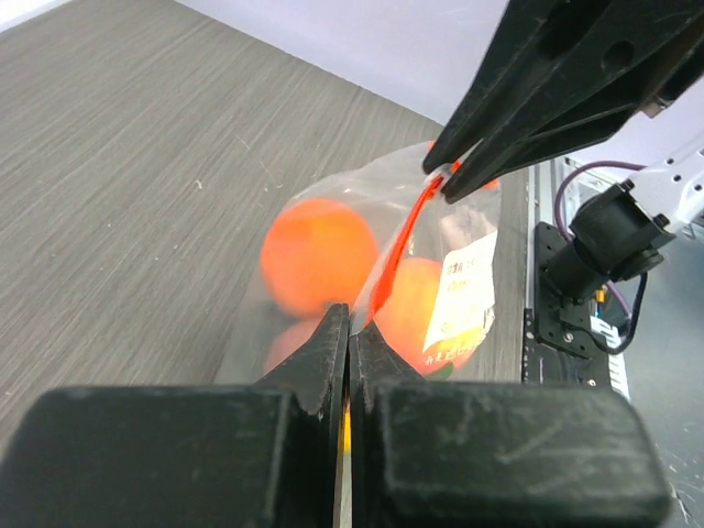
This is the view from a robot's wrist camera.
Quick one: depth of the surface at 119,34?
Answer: 57.7 centimetres.
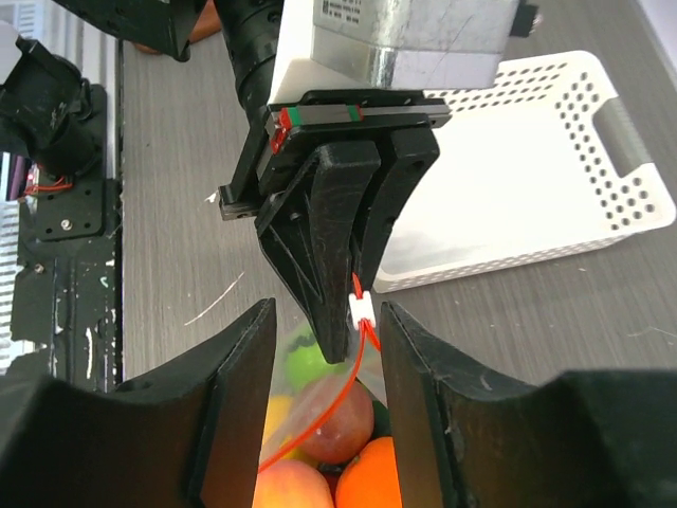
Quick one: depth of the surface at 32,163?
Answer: 47.8 centimetres.
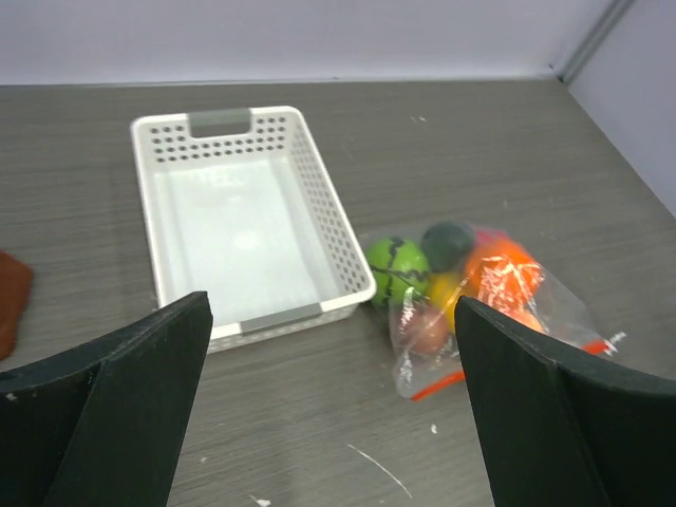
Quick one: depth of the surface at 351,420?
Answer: 43.4 centimetres.
